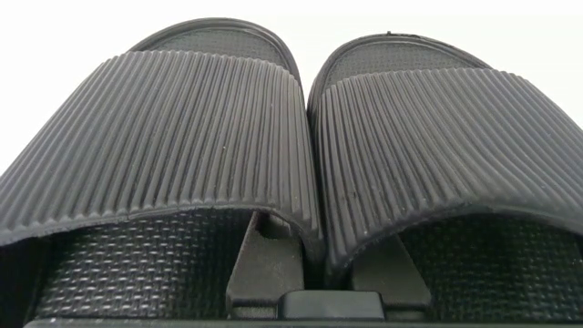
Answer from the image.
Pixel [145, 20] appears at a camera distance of 24.3 centimeters.
